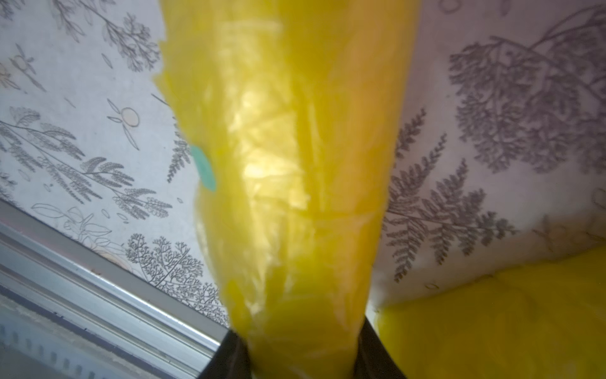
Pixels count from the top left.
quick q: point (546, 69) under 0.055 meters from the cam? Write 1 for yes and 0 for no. 0
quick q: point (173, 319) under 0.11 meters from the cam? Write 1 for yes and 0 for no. 0
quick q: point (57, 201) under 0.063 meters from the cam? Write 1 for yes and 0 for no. 0
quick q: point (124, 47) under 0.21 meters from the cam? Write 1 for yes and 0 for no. 1
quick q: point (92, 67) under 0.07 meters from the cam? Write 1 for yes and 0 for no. 0
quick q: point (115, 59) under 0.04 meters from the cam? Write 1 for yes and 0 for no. 0
